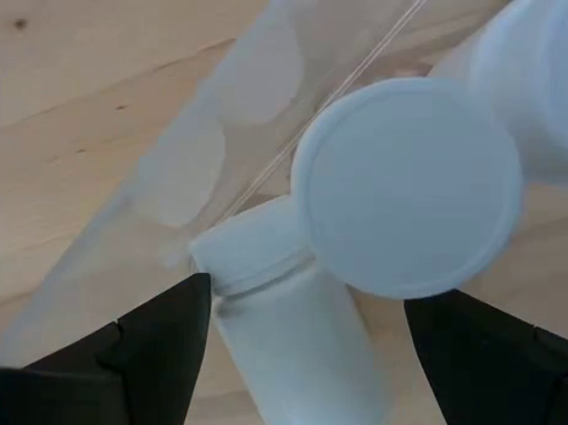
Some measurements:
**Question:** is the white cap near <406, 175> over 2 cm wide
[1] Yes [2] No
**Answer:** [1] Yes

